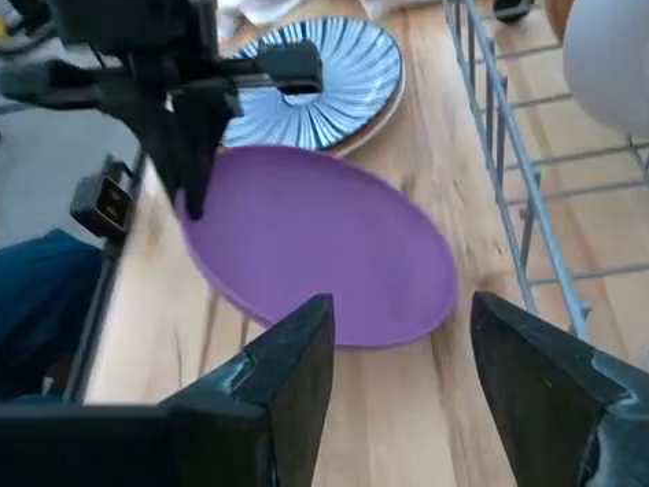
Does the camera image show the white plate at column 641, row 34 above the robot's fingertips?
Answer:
Yes
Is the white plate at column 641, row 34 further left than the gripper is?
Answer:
No
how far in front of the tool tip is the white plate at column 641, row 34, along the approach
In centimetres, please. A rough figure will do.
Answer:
16
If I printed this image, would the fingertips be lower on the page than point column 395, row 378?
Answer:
No
